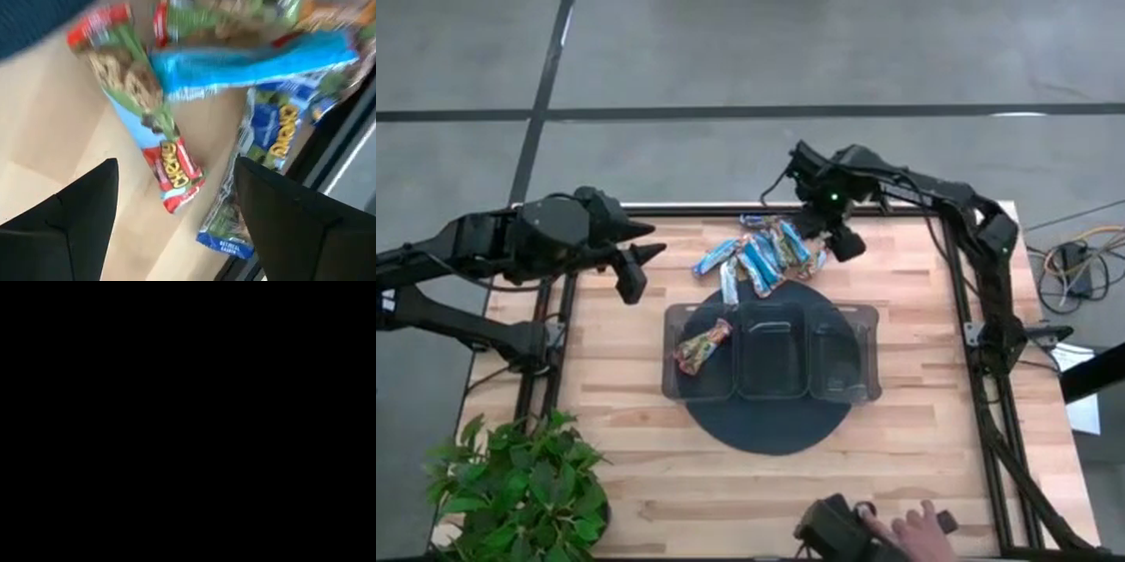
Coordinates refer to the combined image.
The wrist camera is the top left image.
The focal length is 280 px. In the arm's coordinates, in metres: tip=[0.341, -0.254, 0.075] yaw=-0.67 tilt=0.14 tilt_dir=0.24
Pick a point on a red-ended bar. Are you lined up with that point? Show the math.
Red-ended bar: pixel (141, 101)
Going straight down, the gripper lands at: (165, 131)
Error right in the image ≈ -0.013 m
Error up in the image ≈ 0.019 m
Image right, in the arm's axes = (cos(yaw), sin(yaw)) = (cos(-0.67), sin(-0.67)) = (0.784, -0.621)
Image up, in the arm's axes = (-sin(yaw), cos(yaw)) = (0.621, 0.784)
Move = error right × image right + error up × image up = -0.013 × (0.784, -0.621) + 0.019 × (0.621, 0.784) = (0.002, 0.023) m
Goal = tip + move = (0.341, -0.254) + (0.002, 0.023) = (0.343, -0.231) m
Distance to move = √(0.002² + 0.023²) = 0.023 m
Lined up (within 0.02 m)? 0.023 ≥ 0.02, so no
